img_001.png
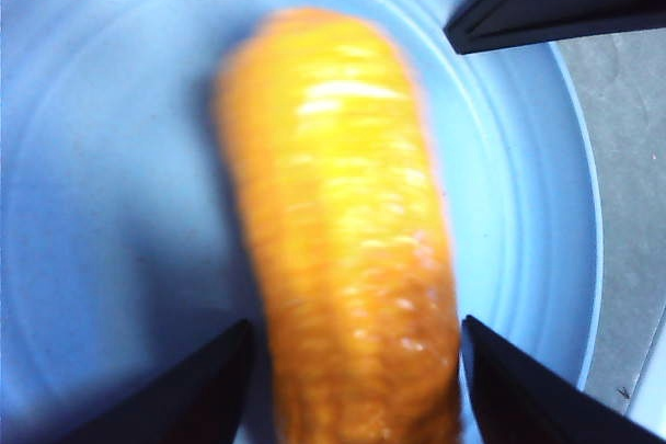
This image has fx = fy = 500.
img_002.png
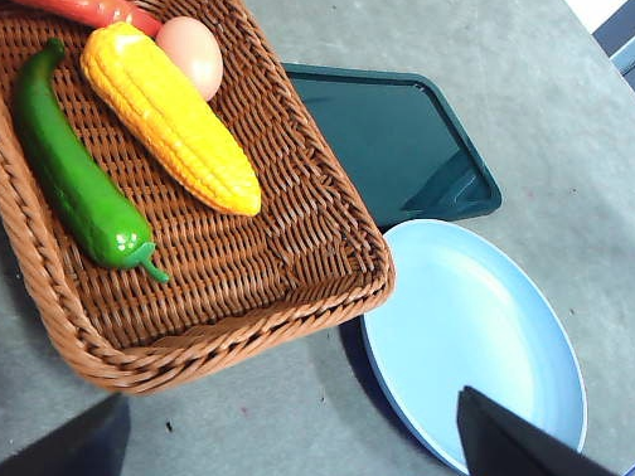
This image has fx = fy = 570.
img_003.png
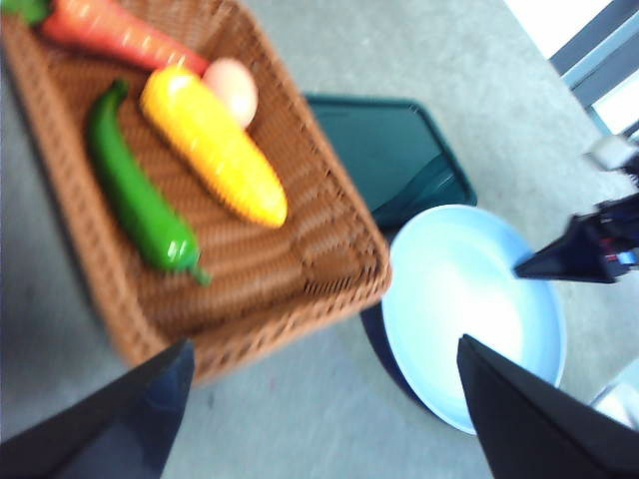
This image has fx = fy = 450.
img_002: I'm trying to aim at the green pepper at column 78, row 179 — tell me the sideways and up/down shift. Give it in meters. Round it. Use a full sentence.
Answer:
The end effector points straight at the green pepper at column 78, row 179 after shifting 0.11 m to the left and 0.01 m up.
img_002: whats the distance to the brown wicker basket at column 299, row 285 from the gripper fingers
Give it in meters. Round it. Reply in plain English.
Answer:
Distance from the fingertips to the brown wicker basket at column 299, row 285: 0.24 m.
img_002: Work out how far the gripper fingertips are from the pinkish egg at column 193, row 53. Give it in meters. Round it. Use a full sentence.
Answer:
The pinkish egg at column 193, row 53 lies roughly 0.30 m from the fingertips.
